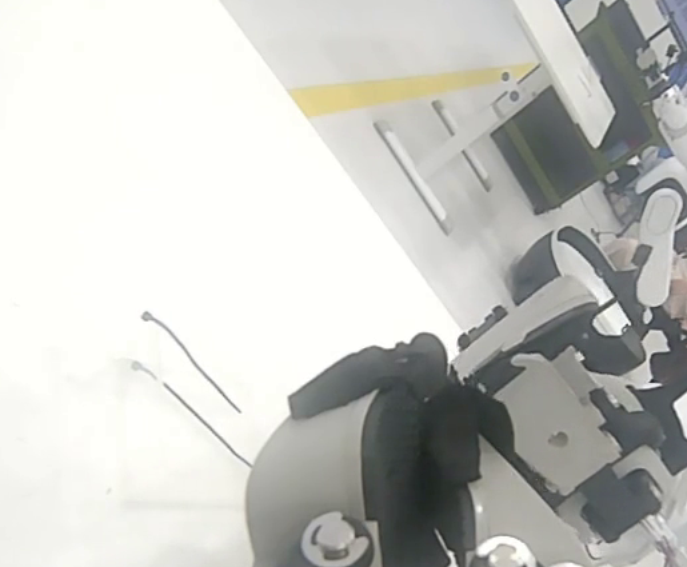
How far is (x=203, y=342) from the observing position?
428 millimetres

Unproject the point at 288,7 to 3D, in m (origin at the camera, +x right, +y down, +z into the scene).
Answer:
(-0.163, -0.953, 2.508)

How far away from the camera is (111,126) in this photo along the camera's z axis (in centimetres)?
48.9

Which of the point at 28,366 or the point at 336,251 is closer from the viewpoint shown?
the point at 28,366

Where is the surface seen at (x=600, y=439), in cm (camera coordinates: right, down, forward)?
(7.0, 4.3, 14.7)

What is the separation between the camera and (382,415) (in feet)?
0.36

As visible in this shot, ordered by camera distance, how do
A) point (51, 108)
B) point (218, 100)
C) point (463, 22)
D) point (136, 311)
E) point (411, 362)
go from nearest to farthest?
1. point (411, 362)
2. point (136, 311)
3. point (51, 108)
4. point (218, 100)
5. point (463, 22)

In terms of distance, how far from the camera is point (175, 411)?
1.247ft

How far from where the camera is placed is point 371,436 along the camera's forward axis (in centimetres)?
10.5

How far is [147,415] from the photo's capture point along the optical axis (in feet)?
1.20

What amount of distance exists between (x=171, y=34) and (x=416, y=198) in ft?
6.28

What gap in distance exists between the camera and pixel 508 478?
10.6 cm

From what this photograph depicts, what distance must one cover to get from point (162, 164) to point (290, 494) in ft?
1.43

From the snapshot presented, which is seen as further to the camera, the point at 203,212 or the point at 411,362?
the point at 203,212

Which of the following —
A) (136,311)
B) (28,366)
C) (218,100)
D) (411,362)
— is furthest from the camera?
(218,100)

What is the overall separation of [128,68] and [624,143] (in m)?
3.00

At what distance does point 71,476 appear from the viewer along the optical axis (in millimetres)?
317

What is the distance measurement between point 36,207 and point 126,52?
0.19 meters

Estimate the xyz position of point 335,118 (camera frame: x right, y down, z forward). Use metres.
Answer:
(-0.001, -0.543, 2.314)

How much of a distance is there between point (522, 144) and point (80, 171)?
10.803 feet

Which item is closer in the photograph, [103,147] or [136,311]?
[136,311]

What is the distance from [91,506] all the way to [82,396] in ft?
0.20

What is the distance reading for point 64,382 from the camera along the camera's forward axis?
0.35 meters
